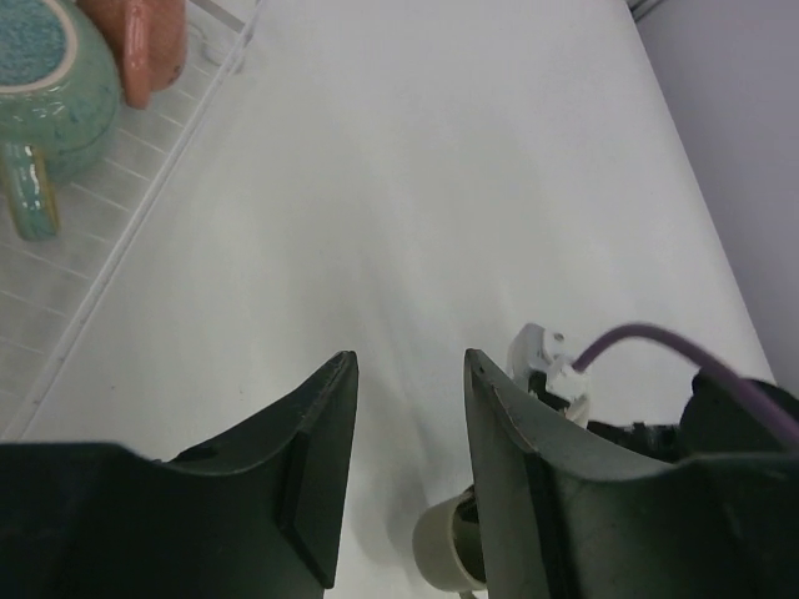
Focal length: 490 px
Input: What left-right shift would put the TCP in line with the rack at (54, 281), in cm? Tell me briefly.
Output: Roughly 24.7 cm to the left for the rack.
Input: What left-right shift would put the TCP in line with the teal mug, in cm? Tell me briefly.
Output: Roughly 17.9 cm to the left for the teal mug.
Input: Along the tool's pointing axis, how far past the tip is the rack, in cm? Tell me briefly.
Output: Approx. 14.2 cm.
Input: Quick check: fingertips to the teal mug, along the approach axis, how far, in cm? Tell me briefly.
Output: Still 16.0 cm.
